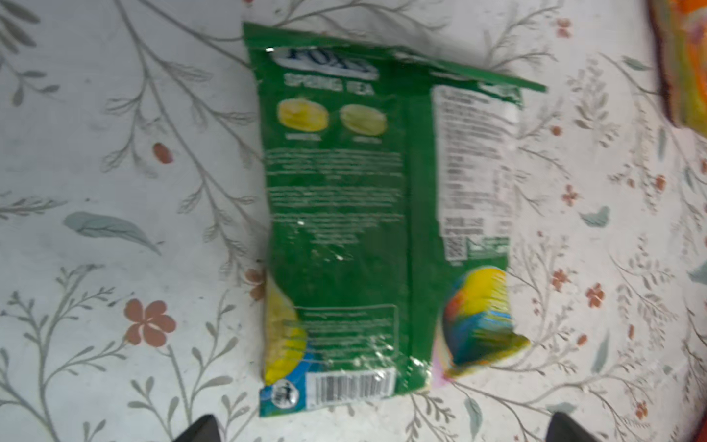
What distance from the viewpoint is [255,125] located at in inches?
5.90

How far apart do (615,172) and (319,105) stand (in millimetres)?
204

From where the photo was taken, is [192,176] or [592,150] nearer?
[192,176]

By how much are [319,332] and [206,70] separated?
109mm

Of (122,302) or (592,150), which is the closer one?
(122,302)

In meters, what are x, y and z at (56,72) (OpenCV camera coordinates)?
(-0.106, -0.049, 0.132)

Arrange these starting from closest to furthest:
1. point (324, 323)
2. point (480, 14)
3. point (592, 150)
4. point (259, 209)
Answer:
point (324, 323) → point (259, 209) → point (480, 14) → point (592, 150)

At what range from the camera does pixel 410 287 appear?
133 millimetres

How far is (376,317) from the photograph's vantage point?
129 mm

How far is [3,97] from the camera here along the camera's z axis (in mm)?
129

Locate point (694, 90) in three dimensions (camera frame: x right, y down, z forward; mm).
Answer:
(205, -73, 185)

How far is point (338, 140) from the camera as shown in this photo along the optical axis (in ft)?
0.428

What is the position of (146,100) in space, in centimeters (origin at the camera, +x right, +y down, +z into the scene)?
(-8.0, -4.3, 14.0)

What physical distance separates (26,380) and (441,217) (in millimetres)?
170

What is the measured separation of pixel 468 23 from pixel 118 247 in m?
0.191

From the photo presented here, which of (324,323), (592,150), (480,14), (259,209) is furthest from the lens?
(592,150)

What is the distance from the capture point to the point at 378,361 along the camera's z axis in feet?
0.427

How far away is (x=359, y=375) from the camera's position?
130mm

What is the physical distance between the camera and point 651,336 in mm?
224

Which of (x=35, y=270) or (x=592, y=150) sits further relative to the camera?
(x=592, y=150)

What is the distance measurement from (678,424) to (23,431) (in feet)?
1.349

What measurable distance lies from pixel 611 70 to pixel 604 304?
5.68 inches

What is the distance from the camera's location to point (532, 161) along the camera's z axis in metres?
0.190
